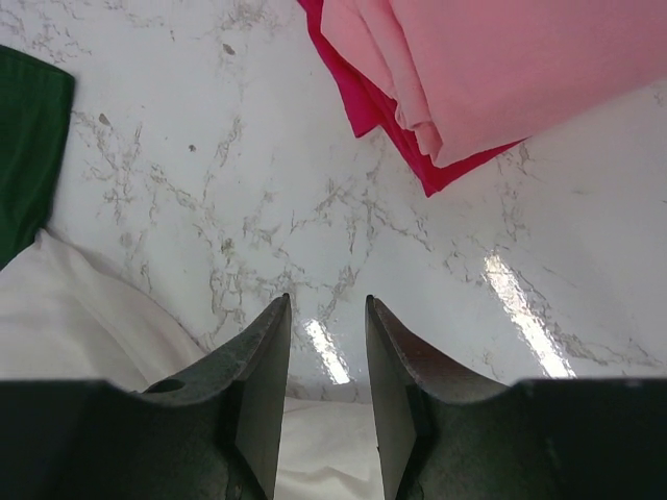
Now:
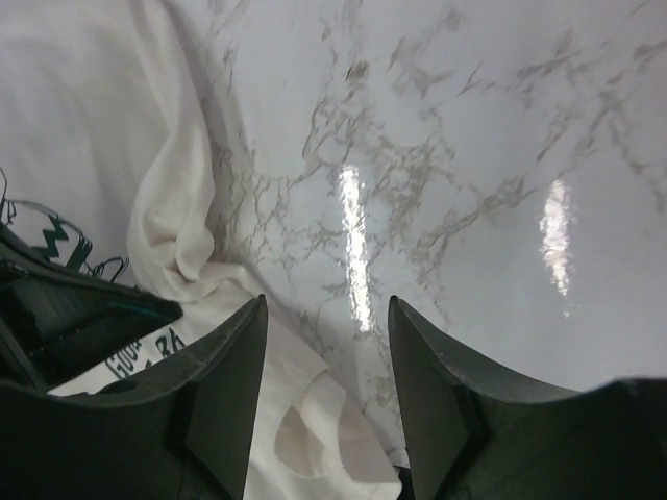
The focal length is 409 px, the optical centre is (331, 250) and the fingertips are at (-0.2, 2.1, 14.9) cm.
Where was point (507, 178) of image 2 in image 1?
[340, 270]
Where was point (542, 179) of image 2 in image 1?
[359, 261]
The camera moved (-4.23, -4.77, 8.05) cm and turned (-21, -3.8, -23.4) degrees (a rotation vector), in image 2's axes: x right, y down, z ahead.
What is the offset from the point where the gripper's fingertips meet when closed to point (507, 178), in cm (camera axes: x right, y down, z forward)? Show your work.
Same point in image 1: (340, 270)
Lens distortion: small
With the camera's turn undone = (340, 270) rotated by (21, 3.8, 23.4) degrees = (390, 128)
Shift in x = 390 - 507 = -117 px
Pixels from centre = 390 - 331 = 59 px
Depth = (focal length × move right - pixels from centre × move ahead) / shift = (409 × (-4.23) - 59 × 8.05) / (-117) = (-1730.07 - 474.95) / (-117) = -2205.02 / (-117) = 18.8 cm
Right of the camera = (x - centre x) × depth / focal length = (507 - 331) × 18.8 / 409 = 8.1 cm
Down from the camera = (y - centre y) × depth / focal length = (178 - 250) × 18.8 / 409 = -3.3 cm
Offset = (right, down, depth) - fingertips = (8.1, -3.3, 18.8) - (-0.2, 2.1, 14.9) = (8.3, -5.4, 3.9) cm
Between the fingers? no
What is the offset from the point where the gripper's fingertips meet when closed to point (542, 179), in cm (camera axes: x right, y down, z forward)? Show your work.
Same point in image 1: (359, 261)
Lens distortion: small
With the camera's turn undone = (359, 261) rotated by (21, 3.8, 23.4) degrees = (413, 127)
Shift in x = 413 - 542 = -129 px
Pixels from centre = 413 - 331 = 82 px
Depth = (focal length × move right - pixels from centre × move ahead) / shift = (409 × (-4.23) - 82 × 8.05) / (-129) = (-1730.07 - 660.1) / (-129) = -2390.17 / (-129) = 18.5 cm
Right of the camera = (x - centre x) × depth / focal length = (542 - 331) × 18.5 / 409 = 9.5 cm
Down from the camera = (y - centre y) × depth / focal length = (179 - 250) × 18.5 / 409 = -3.2 cm
Offset = (right, down, depth) - fingertips = (9.5, -3.2, 18.5) - (-0.2, 2.1, 14.9) = (9.7, -5.3, 3.6) cm
Between the fingers? no
